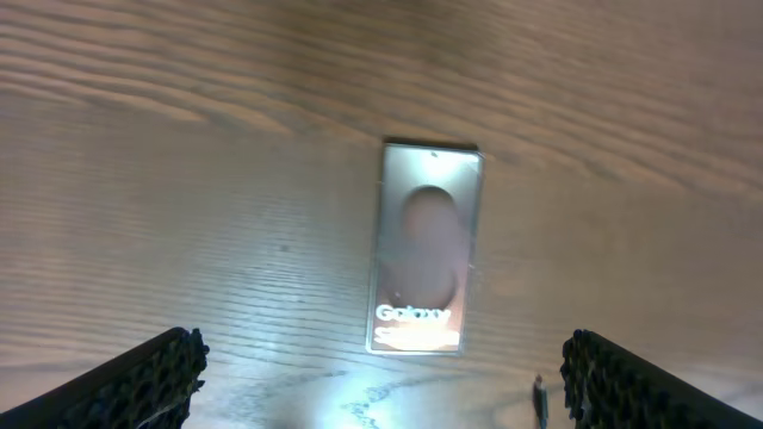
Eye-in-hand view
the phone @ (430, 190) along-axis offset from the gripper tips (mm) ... 212
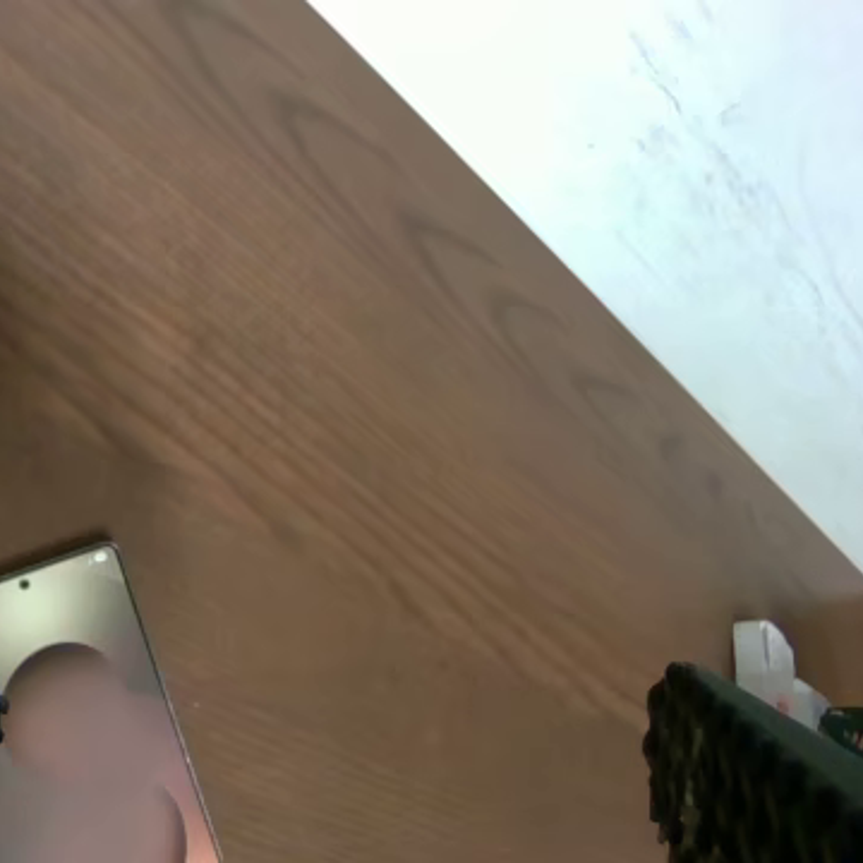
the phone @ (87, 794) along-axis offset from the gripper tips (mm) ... 116
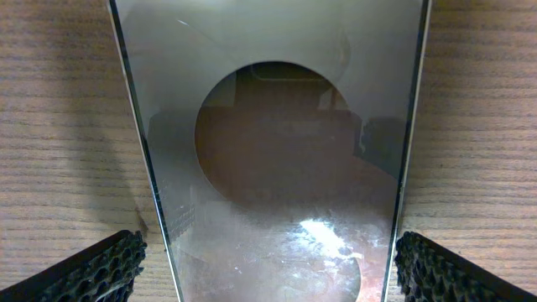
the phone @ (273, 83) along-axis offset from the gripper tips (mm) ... 7
